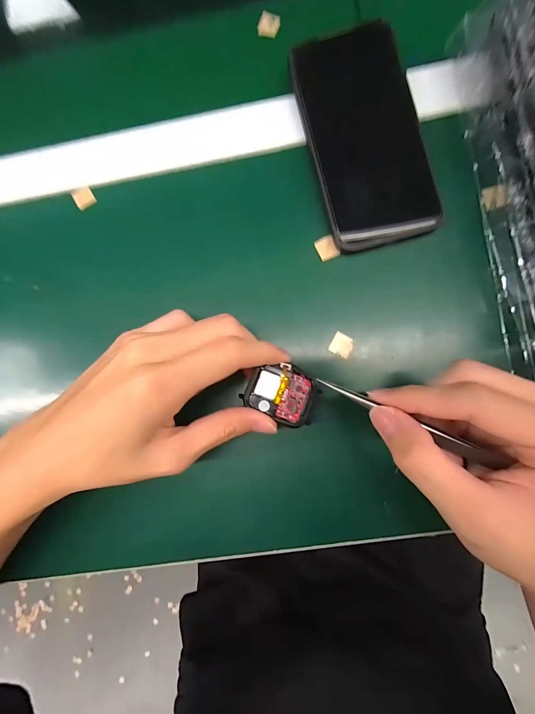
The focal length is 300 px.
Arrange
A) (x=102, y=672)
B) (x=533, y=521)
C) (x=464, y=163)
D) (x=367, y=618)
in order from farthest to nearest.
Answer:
1. (x=102, y=672)
2. (x=367, y=618)
3. (x=464, y=163)
4. (x=533, y=521)

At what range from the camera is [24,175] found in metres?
0.249

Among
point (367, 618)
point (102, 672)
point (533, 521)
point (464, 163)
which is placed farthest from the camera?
point (102, 672)

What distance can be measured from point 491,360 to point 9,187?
413 mm

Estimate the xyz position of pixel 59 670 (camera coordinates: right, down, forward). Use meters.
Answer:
(-0.643, 0.964, 0.918)

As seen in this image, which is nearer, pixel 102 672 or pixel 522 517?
pixel 522 517

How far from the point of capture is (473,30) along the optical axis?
20.0 cm

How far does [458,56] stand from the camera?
0.212 m

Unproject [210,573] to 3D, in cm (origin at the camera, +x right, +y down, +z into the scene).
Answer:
(-7.8, 29.9, 41.3)

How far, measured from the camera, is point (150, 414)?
0.148 metres

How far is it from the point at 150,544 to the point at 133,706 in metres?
1.177

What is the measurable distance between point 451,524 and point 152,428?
0.511 ft

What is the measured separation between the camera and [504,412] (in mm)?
136

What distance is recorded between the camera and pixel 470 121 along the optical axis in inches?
8.18

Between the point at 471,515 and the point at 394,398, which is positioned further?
the point at 394,398

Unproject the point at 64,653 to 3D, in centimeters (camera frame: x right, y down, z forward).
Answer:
(-63.0, 91.8, 92.4)

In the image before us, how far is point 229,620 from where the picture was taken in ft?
1.122

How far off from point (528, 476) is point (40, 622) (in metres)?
1.423

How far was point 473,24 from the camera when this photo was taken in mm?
199

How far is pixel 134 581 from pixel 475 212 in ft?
4.041

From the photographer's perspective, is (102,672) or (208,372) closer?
(208,372)

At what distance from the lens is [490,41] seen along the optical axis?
0.640 ft

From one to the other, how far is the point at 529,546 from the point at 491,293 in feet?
0.527
